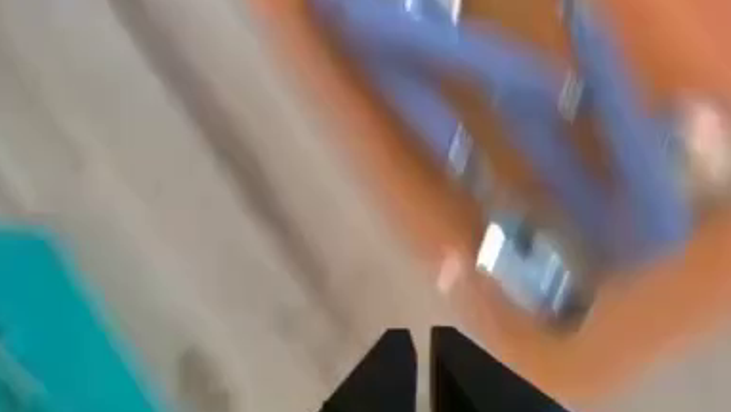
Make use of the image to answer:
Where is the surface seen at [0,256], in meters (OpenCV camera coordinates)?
(-0.160, 0.022, 0.268)

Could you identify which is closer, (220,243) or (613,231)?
(613,231)

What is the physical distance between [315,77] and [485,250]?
97 mm

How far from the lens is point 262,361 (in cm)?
26.3

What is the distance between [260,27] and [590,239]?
0.511 ft

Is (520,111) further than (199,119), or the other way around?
(199,119)

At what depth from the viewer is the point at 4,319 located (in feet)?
0.917

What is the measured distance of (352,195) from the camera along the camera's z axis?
0.836ft

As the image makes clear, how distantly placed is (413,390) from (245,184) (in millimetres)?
195

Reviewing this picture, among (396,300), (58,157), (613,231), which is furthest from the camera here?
(58,157)

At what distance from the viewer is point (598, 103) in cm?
21.8

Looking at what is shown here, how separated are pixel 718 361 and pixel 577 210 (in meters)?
0.081

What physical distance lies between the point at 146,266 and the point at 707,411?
238 millimetres

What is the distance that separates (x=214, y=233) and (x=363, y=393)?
7.88 inches

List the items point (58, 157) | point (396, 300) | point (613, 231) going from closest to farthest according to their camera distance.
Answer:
point (613, 231)
point (396, 300)
point (58, 157)

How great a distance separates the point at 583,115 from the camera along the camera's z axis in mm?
225

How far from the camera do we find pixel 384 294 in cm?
25.4

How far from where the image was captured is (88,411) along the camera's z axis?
0.903 ft

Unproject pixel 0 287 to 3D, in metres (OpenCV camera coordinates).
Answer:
(-0.166, 0.037, 0.278)

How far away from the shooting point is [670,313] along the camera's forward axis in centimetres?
23.6

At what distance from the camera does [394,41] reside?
228 millimetres

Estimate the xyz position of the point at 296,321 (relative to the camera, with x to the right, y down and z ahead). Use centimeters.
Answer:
(-2.9, 4.9, 26.0)

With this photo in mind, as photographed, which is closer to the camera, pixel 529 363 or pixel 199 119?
pixel 529 363
